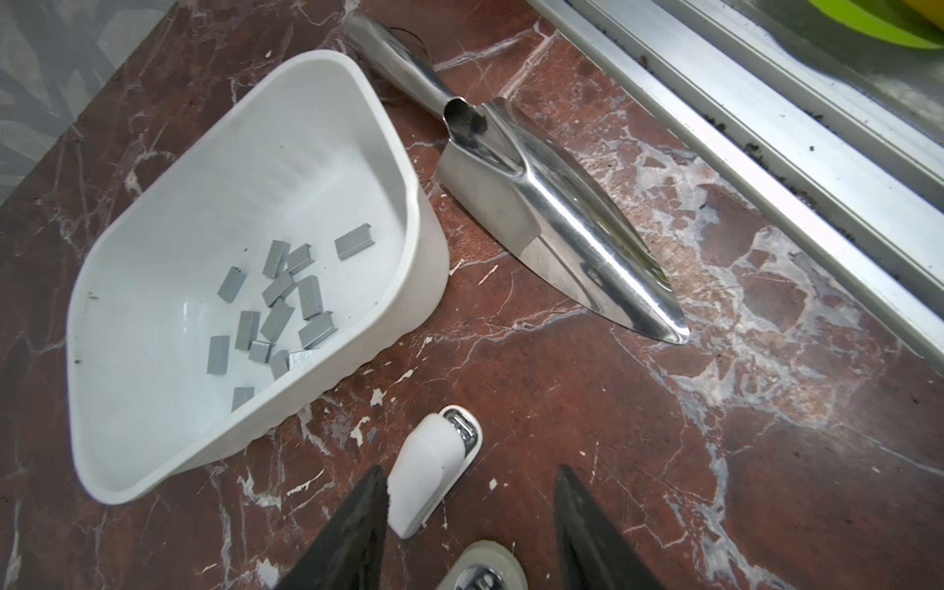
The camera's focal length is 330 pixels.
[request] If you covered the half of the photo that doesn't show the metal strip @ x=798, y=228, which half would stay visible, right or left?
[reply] Right.
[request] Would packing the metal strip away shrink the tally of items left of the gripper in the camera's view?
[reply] No.
